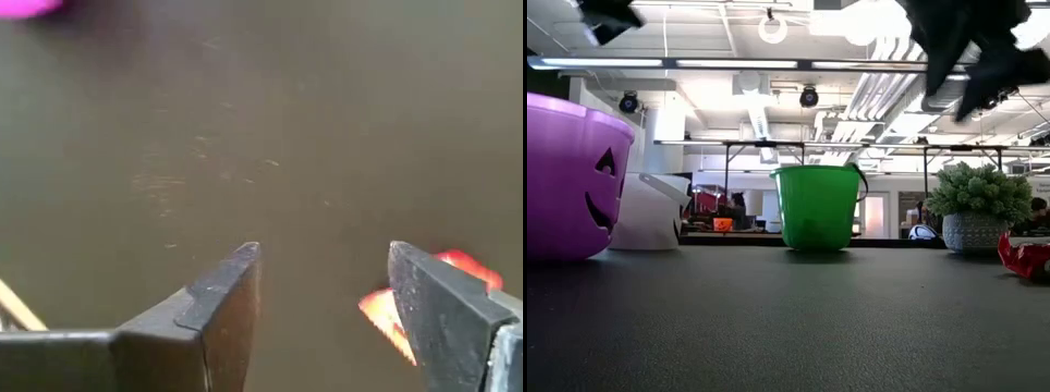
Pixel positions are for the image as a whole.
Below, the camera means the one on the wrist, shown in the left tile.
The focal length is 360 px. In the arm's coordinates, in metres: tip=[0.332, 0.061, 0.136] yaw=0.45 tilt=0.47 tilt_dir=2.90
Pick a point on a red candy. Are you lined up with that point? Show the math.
Red candy: pixel (386, 314)
Going straight down, the gripper lands at: (388, 210)
Error right in the image: about 0.002 m
Error up in the image: about -0.068 m
Image right, in the arm's axes = (cos(yaw), sin(yaw)) = (cos(0.45), sin(0.45)) = (0.900, 0.435)
Image up, in the arm's axes = (-sin(yaw), cos(yaw)) = (-0.435, 0.900)
Move = error right * image right + error up * image up = 0.002 * (0.900, 0.435) + (-0.068) * (-0.435, 0.900) = (0.031, -0.060) m
New position = tip + move = (0.332, 0.061) + (0.031, -0.060) = (0.363, 0.001) m
Length of the move = sqrt(0.031^2 + (-0.060)^2) = 0.068 m
Lined up (within 0.02 m)? 0.068 >= 0.02, so no
